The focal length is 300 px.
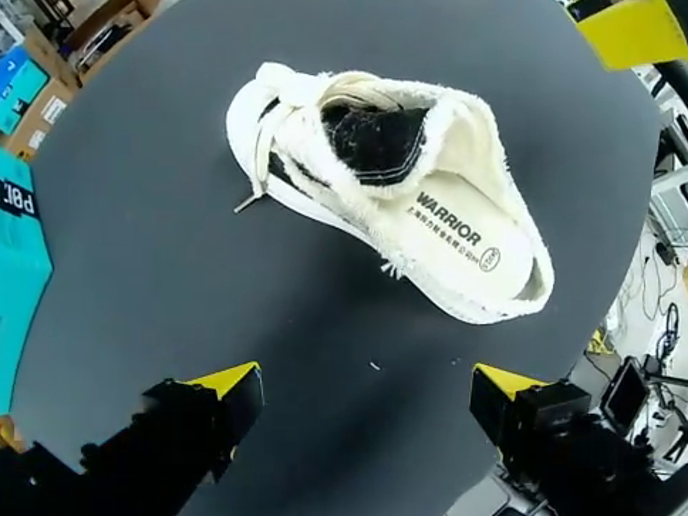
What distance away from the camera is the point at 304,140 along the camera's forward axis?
0.462 feet

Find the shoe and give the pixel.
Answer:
[394,206]

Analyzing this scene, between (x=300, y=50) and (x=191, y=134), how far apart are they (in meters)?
0.134

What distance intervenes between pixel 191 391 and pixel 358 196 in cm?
9.3

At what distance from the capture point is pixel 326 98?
14.6 cm

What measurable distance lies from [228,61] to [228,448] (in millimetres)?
327

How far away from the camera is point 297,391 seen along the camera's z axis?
20.1 cm

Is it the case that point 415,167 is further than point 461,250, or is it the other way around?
point 461,250

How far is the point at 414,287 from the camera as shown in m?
0.210

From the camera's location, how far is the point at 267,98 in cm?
17.0

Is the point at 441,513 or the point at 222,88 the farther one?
the point at 222,88

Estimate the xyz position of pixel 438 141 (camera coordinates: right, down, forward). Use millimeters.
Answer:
(36, -45, 105)

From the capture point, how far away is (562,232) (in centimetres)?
21.4

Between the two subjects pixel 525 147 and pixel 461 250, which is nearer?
pixel 461 250

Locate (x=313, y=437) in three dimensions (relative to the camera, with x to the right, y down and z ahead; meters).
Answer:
(-0.025, 0.133, 0.195)

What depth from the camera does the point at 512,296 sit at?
0.573 feet

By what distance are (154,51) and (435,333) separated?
1.494 feet

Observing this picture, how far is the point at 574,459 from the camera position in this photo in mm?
38
